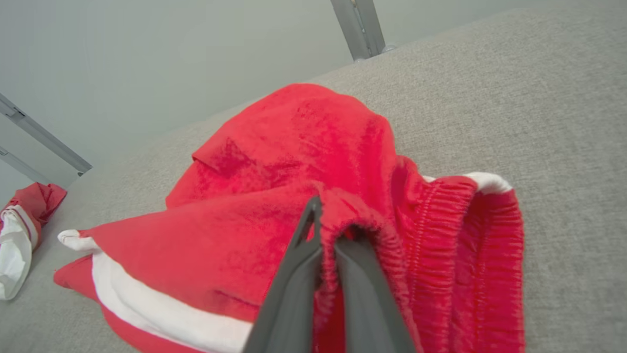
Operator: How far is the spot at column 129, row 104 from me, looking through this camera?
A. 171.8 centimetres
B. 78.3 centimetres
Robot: B
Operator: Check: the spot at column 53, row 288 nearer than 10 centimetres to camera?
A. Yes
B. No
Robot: B
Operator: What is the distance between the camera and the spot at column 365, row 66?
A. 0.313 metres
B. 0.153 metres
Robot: A
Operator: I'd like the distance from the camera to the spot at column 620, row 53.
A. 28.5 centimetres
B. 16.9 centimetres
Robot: B
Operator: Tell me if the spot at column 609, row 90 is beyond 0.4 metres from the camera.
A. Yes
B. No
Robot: B
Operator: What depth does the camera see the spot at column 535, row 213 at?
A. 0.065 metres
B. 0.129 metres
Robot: B
